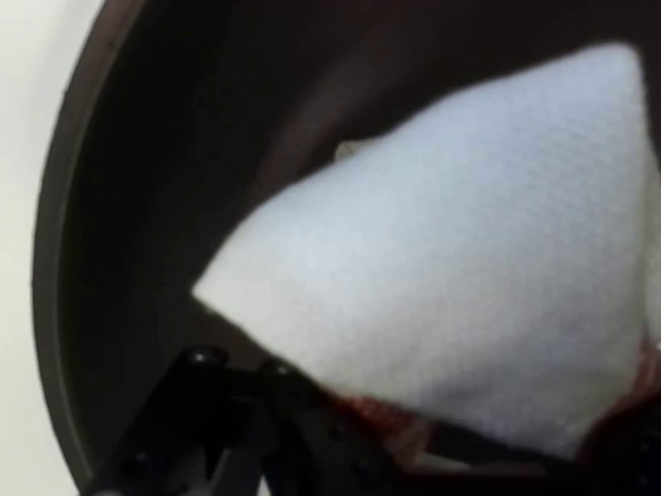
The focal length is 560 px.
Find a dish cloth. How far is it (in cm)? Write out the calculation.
Location: (469, 261)
Edges: (358, 397), (641, 68)
Size in the image = √((641 - 358)² + (397 - 68)²) = 434 px
Physical size ≈ 8.5 cm
Depth = focal length × physical size / size in the image = 560 × 8.5 / 434 = 11.0 cm
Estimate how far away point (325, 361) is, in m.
0.12
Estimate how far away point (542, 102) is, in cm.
11.1
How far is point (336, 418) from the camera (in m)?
0.11
